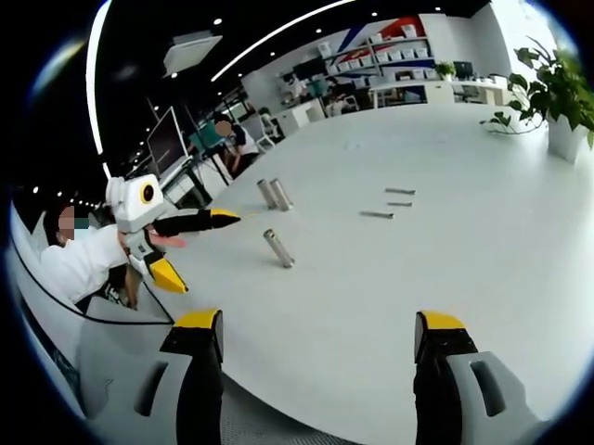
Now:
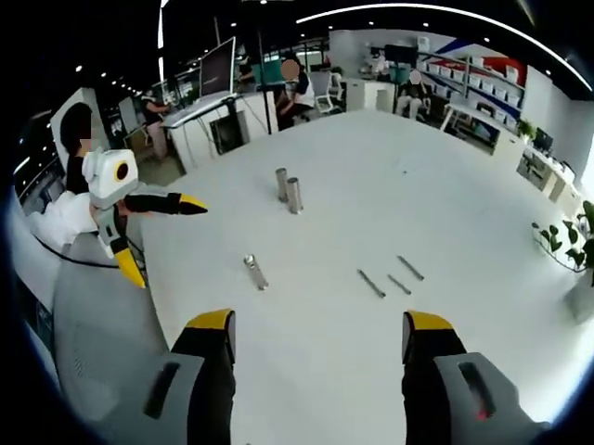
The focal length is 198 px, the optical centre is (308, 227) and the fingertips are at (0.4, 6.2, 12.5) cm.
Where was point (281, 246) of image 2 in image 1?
[289, 232]
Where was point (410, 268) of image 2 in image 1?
[400, 191]
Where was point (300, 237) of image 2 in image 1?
[301, 219]
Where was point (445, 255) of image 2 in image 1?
[422, 172]
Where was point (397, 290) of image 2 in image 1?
[400, 208]
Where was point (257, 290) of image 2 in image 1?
[285, 269]
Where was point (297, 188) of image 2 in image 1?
[280, 186]
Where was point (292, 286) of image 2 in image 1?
[315, 250]
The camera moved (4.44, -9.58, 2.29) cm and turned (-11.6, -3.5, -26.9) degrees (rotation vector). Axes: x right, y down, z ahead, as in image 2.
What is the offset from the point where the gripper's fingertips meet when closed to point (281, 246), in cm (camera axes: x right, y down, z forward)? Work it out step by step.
In image 1: (289, 232)
Lens distortion: small
Without the rotation = (289, 232) rotated by (11.6, 3.5, 26.9) degrees = (310, 187)
Parallax in y = 187 - 246 = -59 px
Pixels from centre = 187 - 227 = -40 px
Depth = (focal length * move down - pixels from centre * move ahead) / parallax = (198 * (-9.58) - (-40) * 2.29) / (-59) = (-1896.84 - (-91.6)) / (-59) = -1805.24 / (-59) = 30.6 cm
Right of the camera = (x - centre x) * depth / focal length = (281 - 308) * 30.6 / 198 = -4.2 cm
Down from the camera = (y - centre y) * depth / focal length = (246 - 227) * 30.6 / 198 = 2.9 cm
Offset = (right, down, depth) - fingertips = (-4.2, 2.9, 30.6) - (0.4, 6.2, 12.5) = (-4.6, -3.3, 18.1) cm
Between the fingers? no
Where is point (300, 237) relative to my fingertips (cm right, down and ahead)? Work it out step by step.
In image 1: (301, 219)
Lens distortion: small
Without the rotation = (301, 219) rotated by (11.6, 3.5, 26.9) degrees = (327, 180)
Parallax in y = 180 - 237 = -57 px
Pixels from centre = 180 - 227 = -47 px
Depth = (focal length * move down - pixels from centre * move ahead) / parallax = (198 * (-9.58) - (-47) * 2.29) / (-57) = (-1896.84 - (-107.63)) / (-57) = -1789.21 / (-57) = 31.4 cm
Right of the camera = (x - centre x) * depth / focal length = (300 - 308) * 31.4 / 198 = -1.3 cm
Down from the camera = (y - centre y) * depth / focal length = (237 - 227) * 31.4 / 198 = 1.6 cm
Offset = (right, down, depth) - fingertips = (-1.3, 1.6, 31.4) - (0.4, 6.2, 12.5) = (-1.7, -4.6, 18.9) cm
Between the fingers? no
